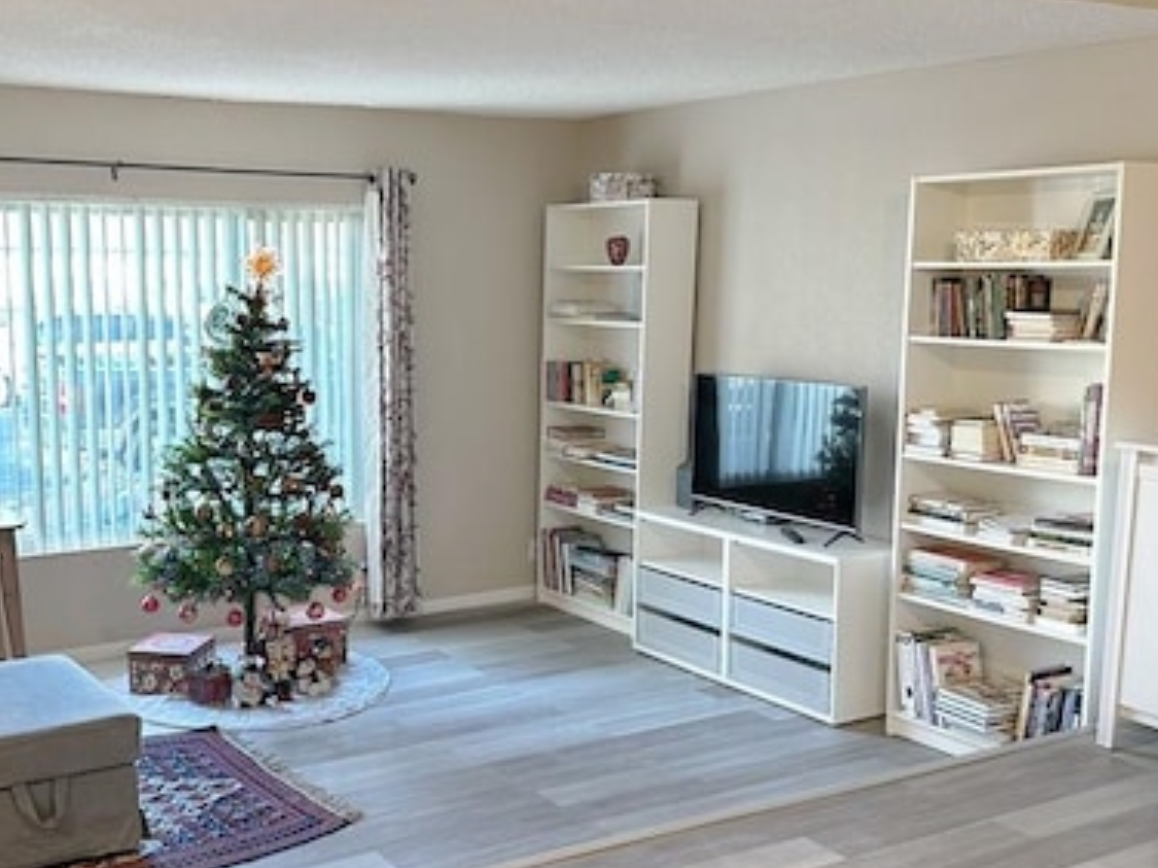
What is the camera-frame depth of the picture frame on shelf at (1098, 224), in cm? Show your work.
Opposite edges: (1103, 190), (1098, 259)
Real size across the line of sight ≈ 21.6 cm
Size in the image = √((1103 − 1098)² + (259 − 190)²) = 69 px
Focal length ≈ 1350 px
Depth = focal length × real size ÷ size in the image = 1350 × 21.6 ÷ 69 = 422.6 cm
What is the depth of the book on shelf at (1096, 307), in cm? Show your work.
Opposite edges: (1100, 281), (1089, 340)
Real size across the line of sight ≈ 18.9 cm
Size in the image = √((1100 − 1089)² + (340 − 281)²) = 60 px
Depth = focal length × real size ÷ size in the image = 1350 × 18.9 ÷ 60 = 425.2 cm
